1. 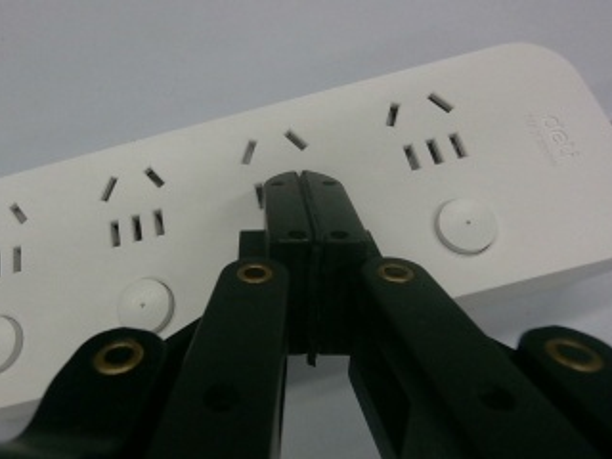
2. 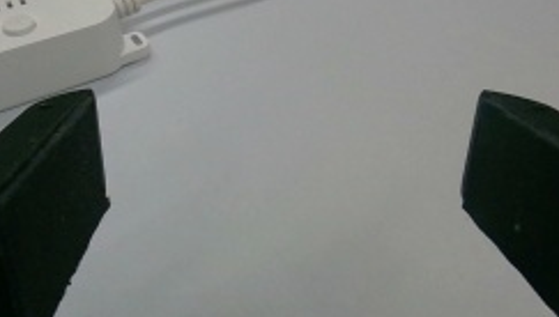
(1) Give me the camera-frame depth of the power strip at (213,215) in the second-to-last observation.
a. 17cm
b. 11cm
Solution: b.
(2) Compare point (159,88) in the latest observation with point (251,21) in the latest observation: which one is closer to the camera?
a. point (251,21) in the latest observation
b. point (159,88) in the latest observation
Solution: b.
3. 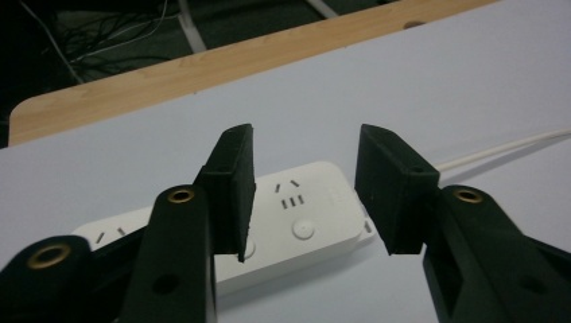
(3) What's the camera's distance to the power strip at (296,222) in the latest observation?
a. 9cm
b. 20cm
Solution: b.
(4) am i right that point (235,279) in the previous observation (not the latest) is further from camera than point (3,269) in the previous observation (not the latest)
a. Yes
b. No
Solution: a.
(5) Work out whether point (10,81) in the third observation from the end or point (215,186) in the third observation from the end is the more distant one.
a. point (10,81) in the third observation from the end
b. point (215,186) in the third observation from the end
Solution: a.
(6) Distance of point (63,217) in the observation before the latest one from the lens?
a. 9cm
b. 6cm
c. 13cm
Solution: a.
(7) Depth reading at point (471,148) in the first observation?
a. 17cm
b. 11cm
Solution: b.
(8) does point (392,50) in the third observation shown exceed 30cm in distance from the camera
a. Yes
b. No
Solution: a.
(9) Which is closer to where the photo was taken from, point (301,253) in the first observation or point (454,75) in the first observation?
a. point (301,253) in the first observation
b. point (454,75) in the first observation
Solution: a.
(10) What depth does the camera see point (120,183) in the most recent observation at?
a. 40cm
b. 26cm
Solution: b.
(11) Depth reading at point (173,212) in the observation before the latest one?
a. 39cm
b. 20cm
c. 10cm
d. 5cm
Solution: b.
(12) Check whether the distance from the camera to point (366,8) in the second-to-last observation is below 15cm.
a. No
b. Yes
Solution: a.
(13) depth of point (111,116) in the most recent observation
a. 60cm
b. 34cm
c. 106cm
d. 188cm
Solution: b.
